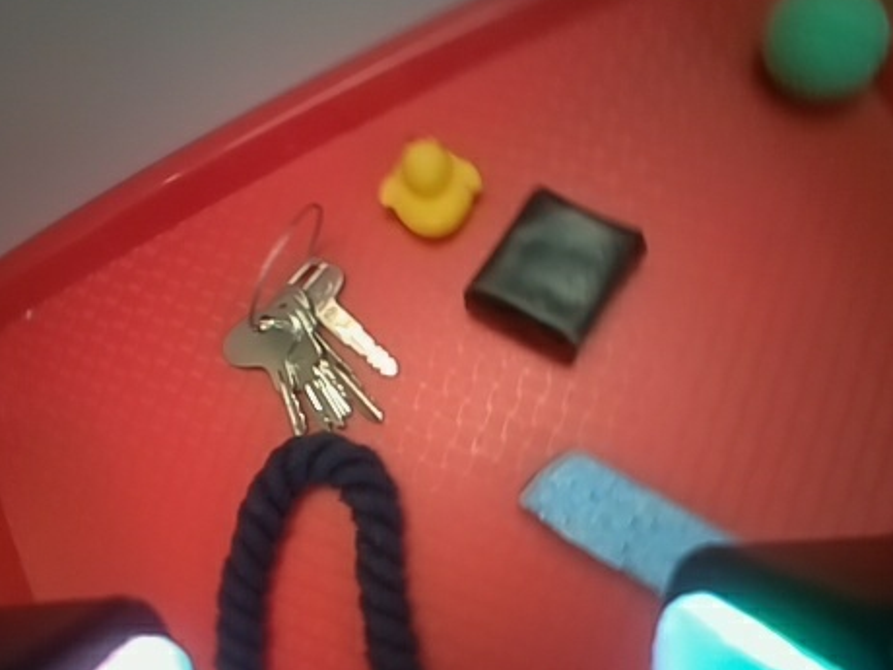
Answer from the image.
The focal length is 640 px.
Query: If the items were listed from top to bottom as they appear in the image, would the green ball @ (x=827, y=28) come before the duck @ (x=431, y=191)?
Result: Yes
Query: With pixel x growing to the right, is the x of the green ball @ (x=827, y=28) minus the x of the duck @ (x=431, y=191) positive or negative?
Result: Positive
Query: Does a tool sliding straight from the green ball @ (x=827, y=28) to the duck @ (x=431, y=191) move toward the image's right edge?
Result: No
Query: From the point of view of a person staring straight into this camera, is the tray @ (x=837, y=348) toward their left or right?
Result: Left
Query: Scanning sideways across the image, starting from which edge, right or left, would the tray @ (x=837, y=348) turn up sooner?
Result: Right
